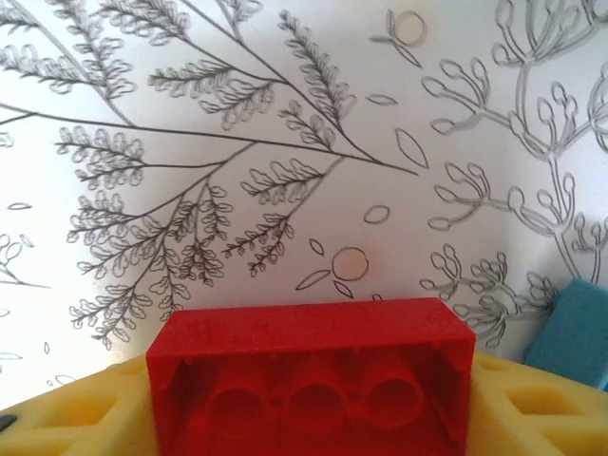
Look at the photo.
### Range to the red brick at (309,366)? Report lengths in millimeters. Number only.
75

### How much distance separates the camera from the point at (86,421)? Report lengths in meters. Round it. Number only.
0.07

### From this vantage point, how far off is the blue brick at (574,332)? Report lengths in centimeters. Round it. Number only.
9

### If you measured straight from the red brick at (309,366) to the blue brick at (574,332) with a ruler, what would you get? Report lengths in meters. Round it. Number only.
0.06

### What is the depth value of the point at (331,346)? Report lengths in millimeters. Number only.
72

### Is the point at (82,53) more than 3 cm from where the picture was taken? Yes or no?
yes

